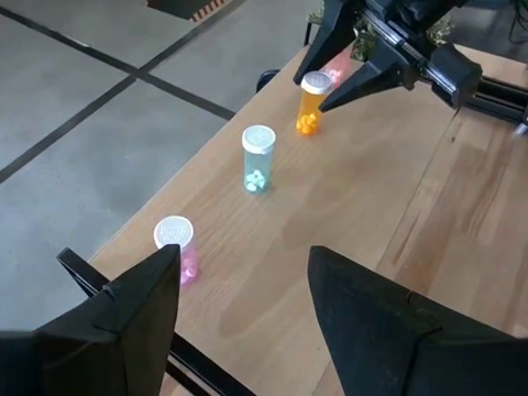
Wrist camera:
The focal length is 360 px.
If you widened the canvas to add room next to the pink bottle at <174, 231> on the side away from the small orange white-capped medicine bottle at <318, 84>, which edge would you extend, right or left?
Answer: Left.
Using only one horizontal arrow key, which one, right or left, walks a crosshair from the small orange white-capped medicine bottle at <318, 84> onto the pink bottle at <174, 231>?
Answer: Left.
